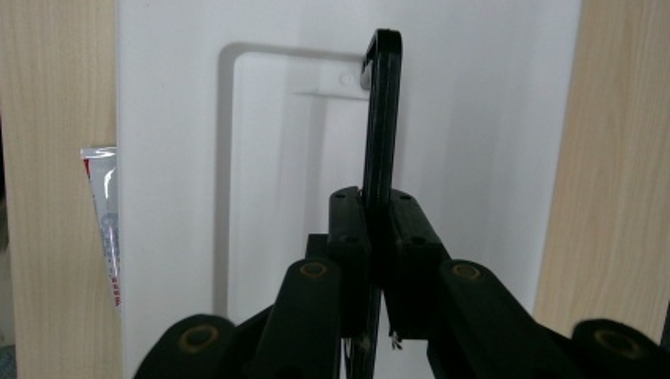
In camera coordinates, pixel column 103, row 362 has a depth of 27.3 centimeters.
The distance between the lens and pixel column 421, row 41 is 13.1 centimeters.
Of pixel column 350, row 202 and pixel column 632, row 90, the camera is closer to pixel column 350, row 202.
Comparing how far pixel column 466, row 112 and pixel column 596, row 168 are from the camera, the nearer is pixel column 466, row 112.
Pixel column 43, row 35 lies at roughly 23.1 centimeters from the camera.
